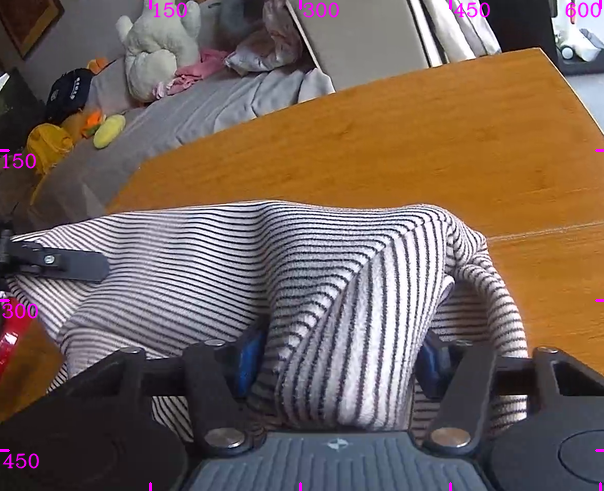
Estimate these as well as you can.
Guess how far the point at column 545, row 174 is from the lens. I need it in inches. 7.6 inches.
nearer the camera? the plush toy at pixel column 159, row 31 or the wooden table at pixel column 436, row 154 The wooden table.
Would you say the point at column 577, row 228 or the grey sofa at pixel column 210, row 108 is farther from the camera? The grey sofa at pixel column 210, row 108.
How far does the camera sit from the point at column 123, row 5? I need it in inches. 61.3 inches.
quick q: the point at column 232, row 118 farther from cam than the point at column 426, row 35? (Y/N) Y.
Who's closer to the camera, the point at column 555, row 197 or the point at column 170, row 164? The point at column 555, row 197.
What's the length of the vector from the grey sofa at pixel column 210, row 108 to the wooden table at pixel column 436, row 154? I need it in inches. 32.8 inches.
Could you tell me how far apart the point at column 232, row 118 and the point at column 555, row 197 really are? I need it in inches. 32.8 inches.
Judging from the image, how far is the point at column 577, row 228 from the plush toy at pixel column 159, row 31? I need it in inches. 62.0 inches.
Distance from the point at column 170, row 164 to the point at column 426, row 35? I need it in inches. 21.1 inches.
